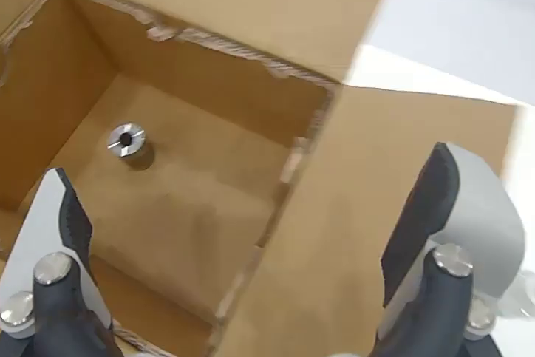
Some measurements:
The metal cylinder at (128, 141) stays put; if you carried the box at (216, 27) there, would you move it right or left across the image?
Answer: Left
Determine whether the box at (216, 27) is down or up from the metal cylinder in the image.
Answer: Up
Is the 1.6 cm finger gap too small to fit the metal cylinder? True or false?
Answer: True
